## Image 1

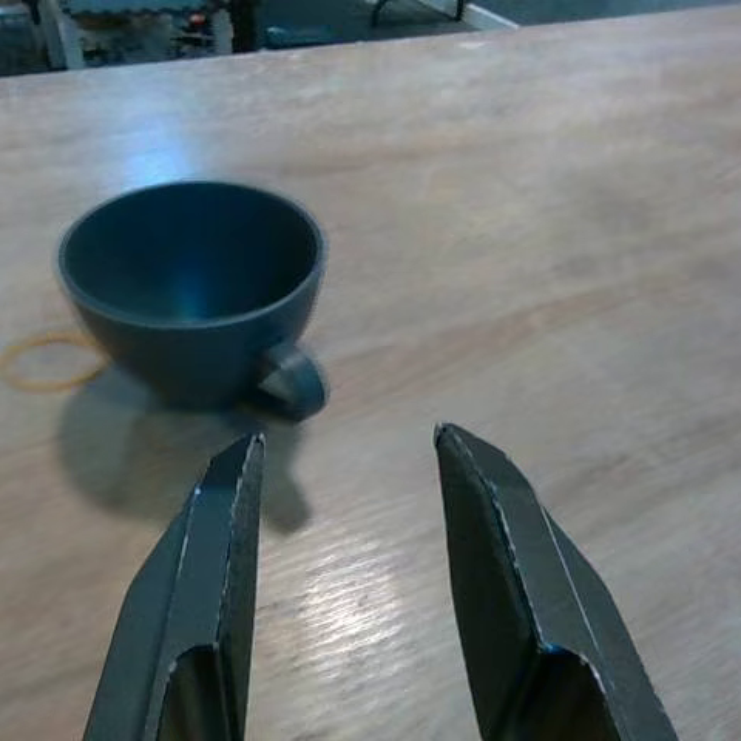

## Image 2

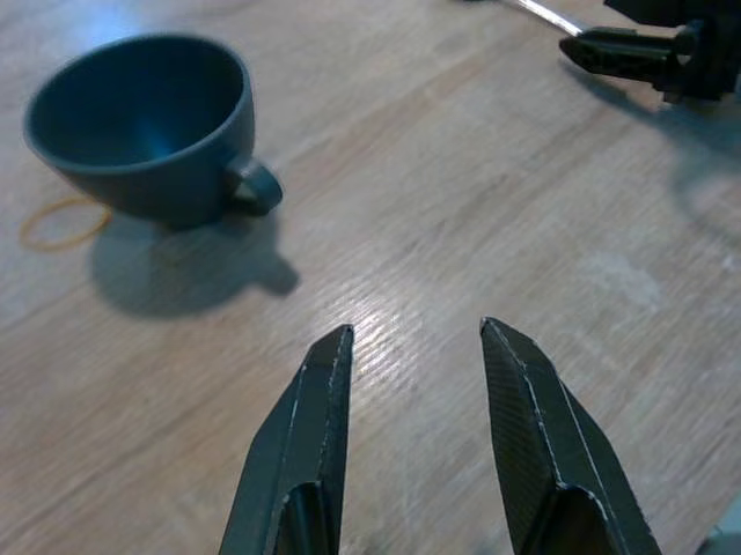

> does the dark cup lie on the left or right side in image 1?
left
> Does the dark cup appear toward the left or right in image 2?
left
